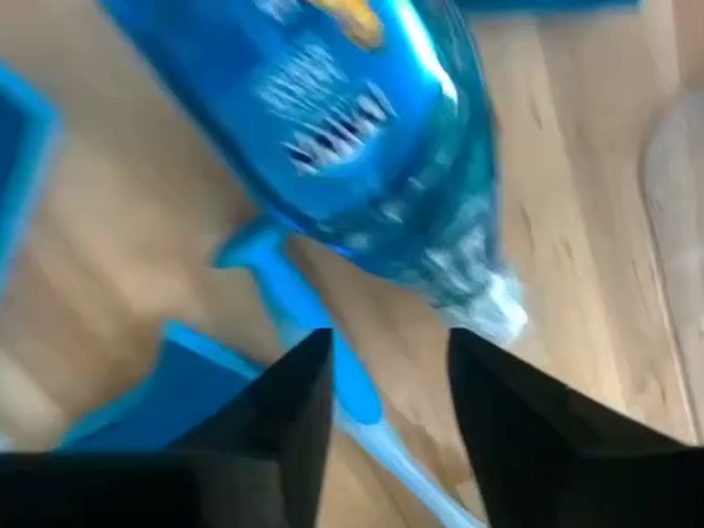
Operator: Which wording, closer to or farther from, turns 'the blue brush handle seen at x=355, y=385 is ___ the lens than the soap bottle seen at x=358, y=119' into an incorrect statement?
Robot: Closer to.
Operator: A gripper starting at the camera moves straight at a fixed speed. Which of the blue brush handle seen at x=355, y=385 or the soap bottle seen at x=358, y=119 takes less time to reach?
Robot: The soap bottle.
